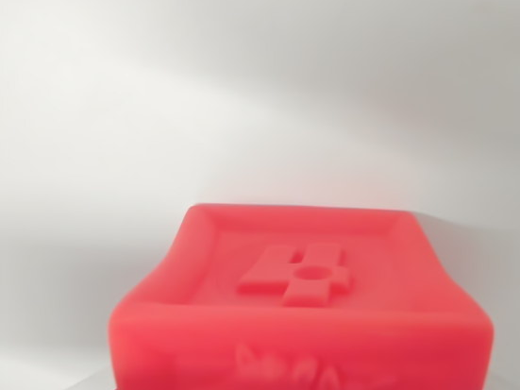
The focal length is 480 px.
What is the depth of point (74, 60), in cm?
10.6
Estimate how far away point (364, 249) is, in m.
0.099
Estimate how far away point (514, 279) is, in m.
0.120
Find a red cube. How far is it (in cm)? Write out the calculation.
Location: (281, 320)
Endpoints: (110, 320), (489, 320)
Size in the image = 489 - 110 = 379 px
Physical size ≈ 5.5 cm
Distance from the camera = focal length · physical size / size in the image = 480 · 5.5 / 379 = 7.0 cm
